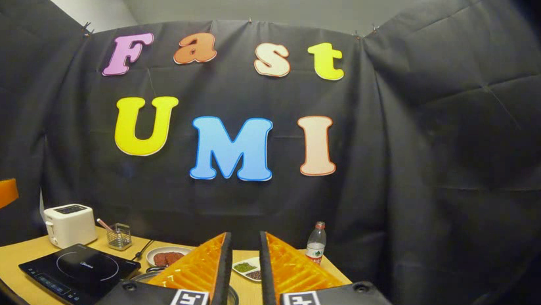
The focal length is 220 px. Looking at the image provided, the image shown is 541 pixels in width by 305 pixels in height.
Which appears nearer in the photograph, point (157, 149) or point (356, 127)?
point (157, 149)

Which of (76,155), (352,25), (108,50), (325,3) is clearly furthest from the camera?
(352,25)

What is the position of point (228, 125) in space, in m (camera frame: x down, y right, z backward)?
(-0.132, -0.184, -0.904)

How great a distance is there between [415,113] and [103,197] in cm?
151.9

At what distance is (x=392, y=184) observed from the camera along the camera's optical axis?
2.714ft

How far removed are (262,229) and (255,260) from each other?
0.195 metres

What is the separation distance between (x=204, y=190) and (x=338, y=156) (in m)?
0.622

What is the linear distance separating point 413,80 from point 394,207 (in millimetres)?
635

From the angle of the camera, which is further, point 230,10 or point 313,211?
point 230,10

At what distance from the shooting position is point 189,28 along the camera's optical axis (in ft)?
3.164

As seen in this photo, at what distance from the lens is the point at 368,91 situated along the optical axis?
988mm

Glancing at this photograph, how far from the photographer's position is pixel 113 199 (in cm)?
77.7

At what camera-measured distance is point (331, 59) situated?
1038 millimetres

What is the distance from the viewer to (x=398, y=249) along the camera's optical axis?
693 mm

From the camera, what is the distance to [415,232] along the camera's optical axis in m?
0.658

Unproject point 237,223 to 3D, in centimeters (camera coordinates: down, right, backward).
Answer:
(34.8, -13.6, -85.4)

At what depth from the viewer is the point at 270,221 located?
87.2 centimetres

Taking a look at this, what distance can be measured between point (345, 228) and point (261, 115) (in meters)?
0.708

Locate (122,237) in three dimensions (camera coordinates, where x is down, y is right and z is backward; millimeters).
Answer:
(392, -570, -621)

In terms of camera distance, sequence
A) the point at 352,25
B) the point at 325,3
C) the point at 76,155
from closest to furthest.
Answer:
the point at 76,155
the point at 325,3
the point at 352,25

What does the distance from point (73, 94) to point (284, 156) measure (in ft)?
4.027

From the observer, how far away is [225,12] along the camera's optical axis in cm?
190.6

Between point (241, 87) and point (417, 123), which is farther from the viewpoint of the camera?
point (241, 87)
